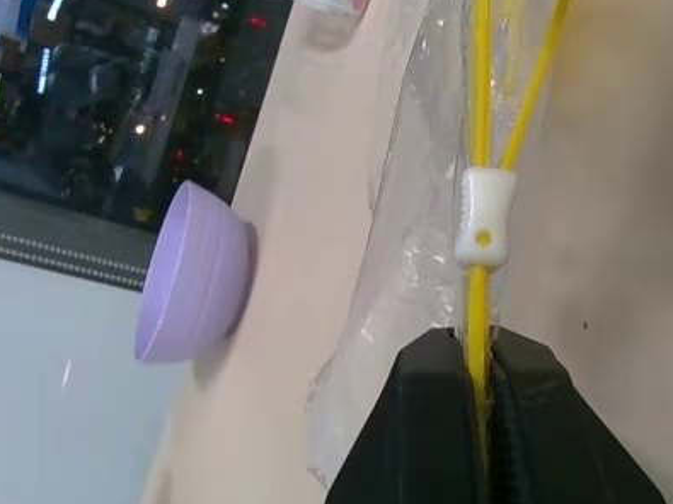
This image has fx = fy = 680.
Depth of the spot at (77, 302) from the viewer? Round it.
Roughly 80 centimeters from the viewpoint.
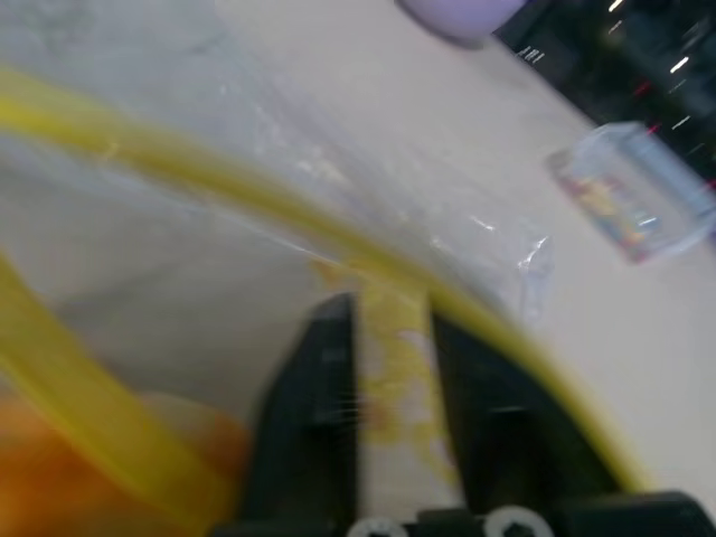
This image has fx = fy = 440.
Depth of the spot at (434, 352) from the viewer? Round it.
Roughly 9 centimeters from the viewpoint.
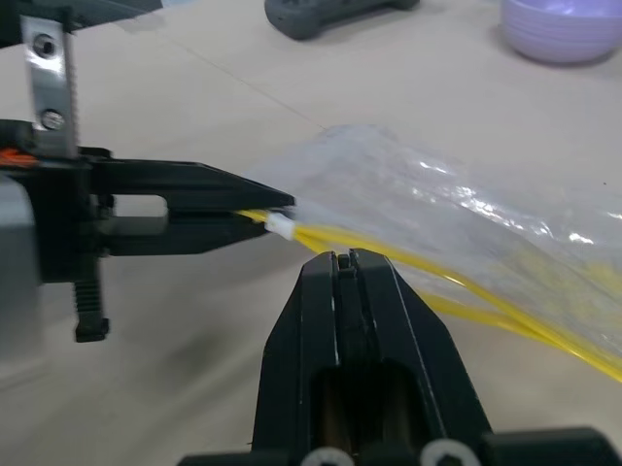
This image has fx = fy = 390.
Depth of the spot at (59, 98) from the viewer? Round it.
Roughly 12 centimeters from the viewpoint.
